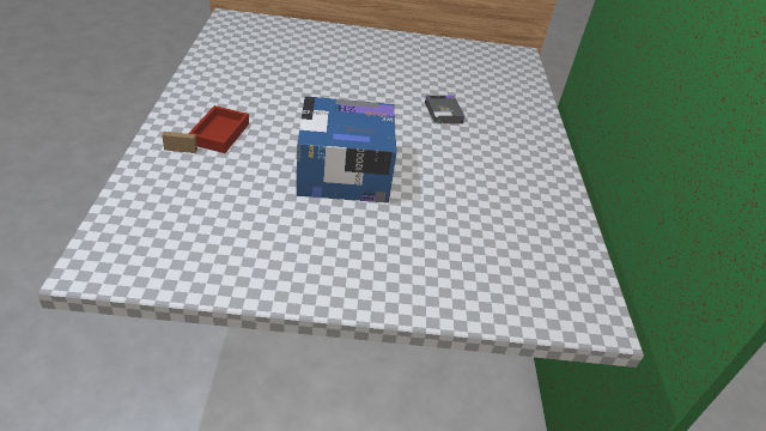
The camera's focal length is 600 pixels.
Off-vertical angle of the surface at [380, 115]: 90°
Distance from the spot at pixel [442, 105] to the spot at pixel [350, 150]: 33 centimetres
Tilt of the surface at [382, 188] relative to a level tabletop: 90°
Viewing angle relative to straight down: 49°
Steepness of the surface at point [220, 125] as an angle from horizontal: 0°
